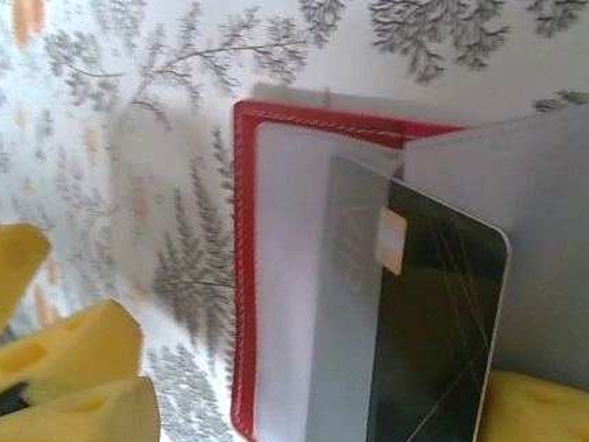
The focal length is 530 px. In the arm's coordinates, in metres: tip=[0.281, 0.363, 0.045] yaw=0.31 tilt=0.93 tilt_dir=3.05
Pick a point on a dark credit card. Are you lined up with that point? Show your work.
Dark credit card: pixel (436, 375)
Where the gripper would land, going straight down: (395, 366)
Gap right in the picture ≈ 0.011 m
Gap up in the picture ≈ 0.002 m
Picture right, in the arm's axes = (cos(yaw), sin(yaw)) = (cos(0.31), sin(0.31)) = (0.952, 0.305)
Picture up, in the arm's axes = (-sin(yaw), cos(yaw)) = (-0.305, 0.952)
Move = gap right × picture right + gap up × picture up = 0.011 × (0.952, 0.305) + 0.002 × (-0.305, 0.952) = (0.010, 0.005) m
New position = tip + move = (0.281, 0.363) + (0.010, 0.005) = (0.291, 0.368) m
Length of the move = √(0.010² + 0.005²) = 0.011 m
Lined up (within 0.02 m)? 0.011 < 0.02, so yes
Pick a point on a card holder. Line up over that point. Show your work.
Card holder: pixel (242, 280)
Where the gripper would land, going straight down: (395, 366)
Gap right in the picture ≈ -0.070 m
Gap up in the picture ≈ 0.001 m
Picture right, in the arm's axes = (cos(yaw), sin(yaw)) = (cos(0.31), sin(0.31)) = (0.952, 0.305)
Picture up, in the arm's axes = (-sin(yaw), cos(yaw)) = (-0.305, 0.952)
Move = gap right × picture right + gap up × picture up = -0.070 × (0.952, 0.305) + 0.001 × (-0.305, 0.952) = (-0.067, -0.020) m
New position = tip + move = (0.281, 0.363) + (-0.067, -0.020) = (0.214, 0.343) m
Length of the move = √((-0.067)² + (-0.020)²) = 0.070 m
Lined up before the move (within 0.02 m)? 0.070 ≥ 0.02, so no
